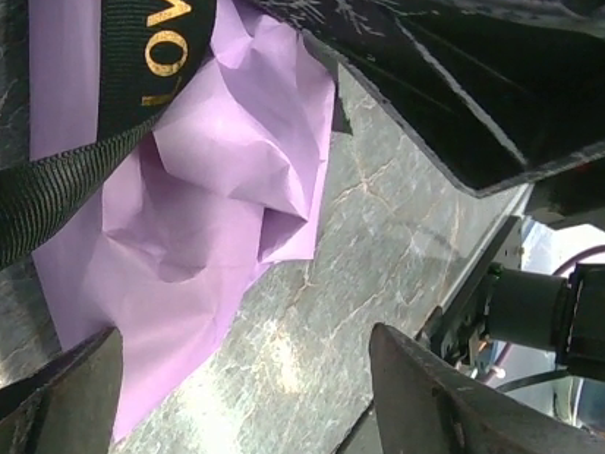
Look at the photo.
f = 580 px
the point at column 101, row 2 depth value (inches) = 4.8
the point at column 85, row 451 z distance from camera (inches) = 4.4
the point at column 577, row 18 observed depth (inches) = 3.8
